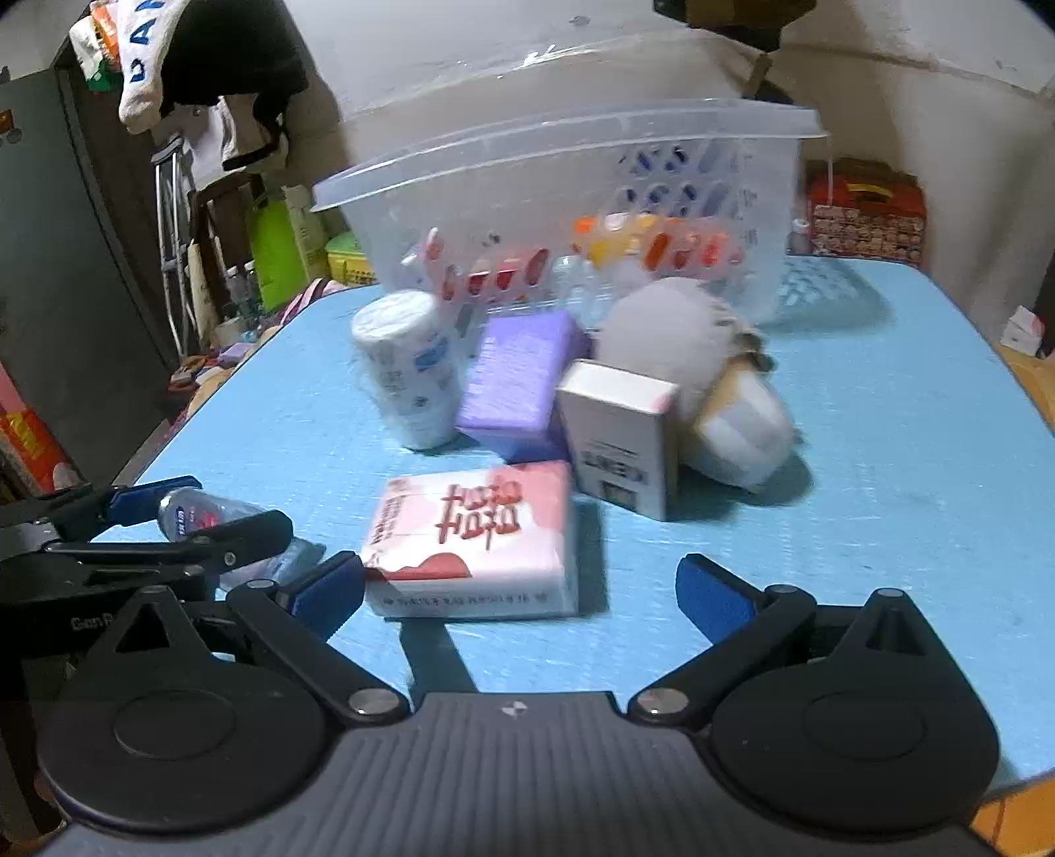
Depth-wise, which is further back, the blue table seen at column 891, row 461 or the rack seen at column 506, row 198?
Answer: the rack
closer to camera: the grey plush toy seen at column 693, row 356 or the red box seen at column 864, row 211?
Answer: the grey plush toy
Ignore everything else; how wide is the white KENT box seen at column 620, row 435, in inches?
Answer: 1.5in
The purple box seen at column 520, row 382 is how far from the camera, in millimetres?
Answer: 176mm
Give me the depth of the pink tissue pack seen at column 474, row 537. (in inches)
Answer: 5.6in
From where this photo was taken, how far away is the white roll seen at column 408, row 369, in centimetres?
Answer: 19.4cm
